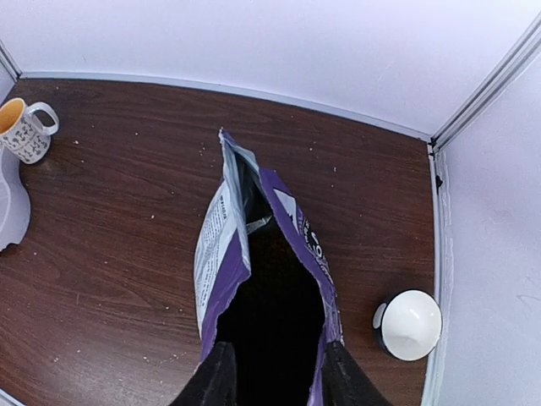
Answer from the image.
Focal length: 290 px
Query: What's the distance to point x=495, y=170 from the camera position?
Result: 41.8cm
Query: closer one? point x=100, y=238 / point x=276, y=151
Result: Point x=100, y=238
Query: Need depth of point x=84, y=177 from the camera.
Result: 45.9cm
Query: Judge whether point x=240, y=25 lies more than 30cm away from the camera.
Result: Yep
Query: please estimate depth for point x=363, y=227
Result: 48.7cm
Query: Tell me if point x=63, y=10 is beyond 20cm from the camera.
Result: Yep
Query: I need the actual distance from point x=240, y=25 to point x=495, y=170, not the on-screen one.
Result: 53.2cm
